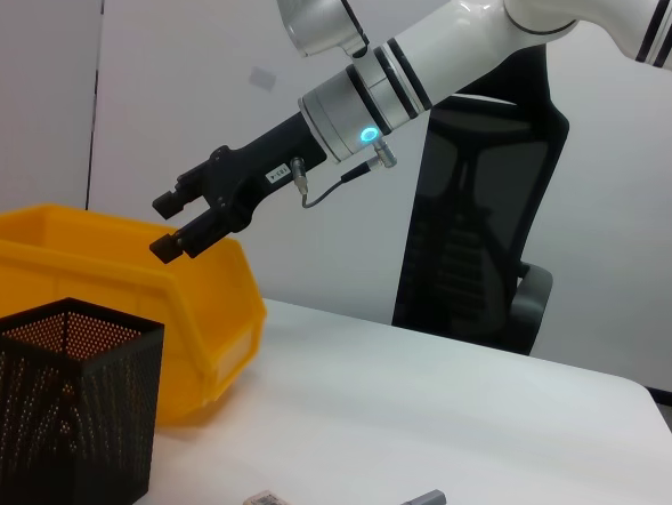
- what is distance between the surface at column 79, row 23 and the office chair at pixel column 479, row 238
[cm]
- 114.1 centimetres
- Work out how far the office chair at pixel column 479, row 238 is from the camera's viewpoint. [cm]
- 171.1 centimetres
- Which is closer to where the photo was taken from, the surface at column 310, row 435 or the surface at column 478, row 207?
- the surface at column 310, row 435
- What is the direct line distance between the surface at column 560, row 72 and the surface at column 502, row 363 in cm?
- 167.5 centimetres
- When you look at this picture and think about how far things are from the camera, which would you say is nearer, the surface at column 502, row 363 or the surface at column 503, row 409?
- the surface at column 503, row 409
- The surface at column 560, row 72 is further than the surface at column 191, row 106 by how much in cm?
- 134.6 centimetres
